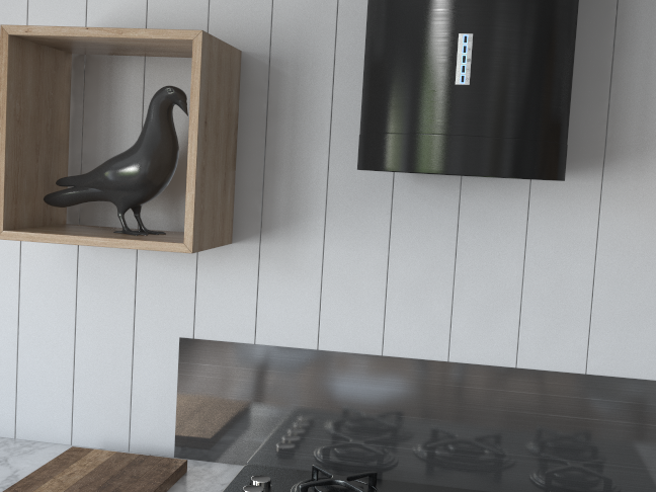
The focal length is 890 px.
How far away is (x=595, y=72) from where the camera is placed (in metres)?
1.96

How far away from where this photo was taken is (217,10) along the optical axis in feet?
6.86

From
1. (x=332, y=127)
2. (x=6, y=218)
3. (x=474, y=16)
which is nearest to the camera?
(x=474, y=16)

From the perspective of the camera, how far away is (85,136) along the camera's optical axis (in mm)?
2169

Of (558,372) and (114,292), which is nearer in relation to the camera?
(558,372)

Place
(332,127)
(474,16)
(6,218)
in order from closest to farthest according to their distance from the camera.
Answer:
(474,16)
(6,218)
(332,127)

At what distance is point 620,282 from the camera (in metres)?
1.98

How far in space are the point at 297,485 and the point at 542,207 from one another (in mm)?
826

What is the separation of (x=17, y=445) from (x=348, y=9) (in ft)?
4.35

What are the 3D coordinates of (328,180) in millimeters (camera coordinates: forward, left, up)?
(2074, 0, 151)

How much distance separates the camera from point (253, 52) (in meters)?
2.08

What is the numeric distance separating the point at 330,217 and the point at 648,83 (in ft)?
2.48

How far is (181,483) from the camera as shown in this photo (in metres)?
2.02

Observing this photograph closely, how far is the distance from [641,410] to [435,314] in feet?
1.63

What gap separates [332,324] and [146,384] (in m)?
0.49

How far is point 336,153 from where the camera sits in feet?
6.78

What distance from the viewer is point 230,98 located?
2.02 meters

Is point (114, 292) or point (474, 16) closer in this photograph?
point (474, 16)

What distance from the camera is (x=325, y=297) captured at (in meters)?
2.10

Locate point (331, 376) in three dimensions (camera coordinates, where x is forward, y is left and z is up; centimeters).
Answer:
(210, -1, -31)

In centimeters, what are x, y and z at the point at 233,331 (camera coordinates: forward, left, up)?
(214, 23, -20)

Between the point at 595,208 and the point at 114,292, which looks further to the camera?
the point at 114,292

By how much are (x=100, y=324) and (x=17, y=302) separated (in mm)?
226
